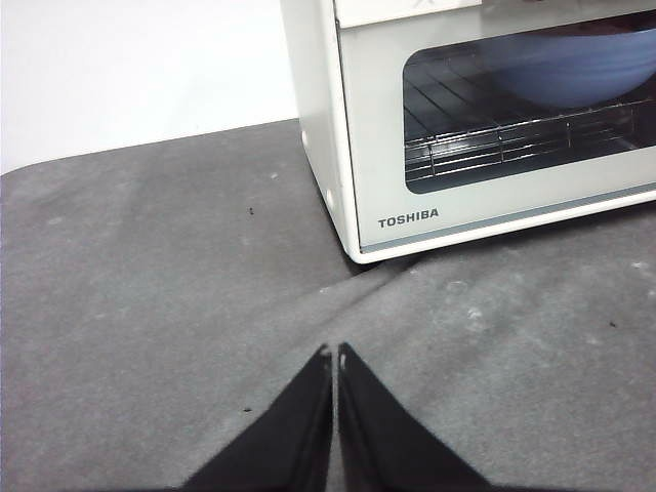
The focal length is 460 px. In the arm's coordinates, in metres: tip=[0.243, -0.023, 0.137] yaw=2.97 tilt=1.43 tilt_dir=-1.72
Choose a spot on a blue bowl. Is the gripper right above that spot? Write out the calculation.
Blue bowl: pixel (555, 71)
Going straight down, the gripper lands: below the picture
Error right in the picture ≈ 0.142 m
Error up in the picture ≈ 0.221 m
Picture right, in the arm's axes = (cos(yaw), sin(yaw)) = (cos(2.97), sin(2.97)) = (-0.985, 0.171)
Picture up, in the arm's axes = (-sin(yaw), cos(yaw)) = (-0.171, -0.985)
Move = error right * picture right + error up * picture up = 0.142 * (-0.985, 0.171) + 0.221 * (-0.171, -0.985) = (-0.178, -0.193) m
Goal = tip + move = (0.243, -0.023) + (-0.178, -0.193) = (0.065, -0.216) m
Length of the move = sqrt((-0.178)^2 + (-0.193)^2) = 0.263 m
Lined up (within 0.02 m)? 0.263 >= 0.02, so no
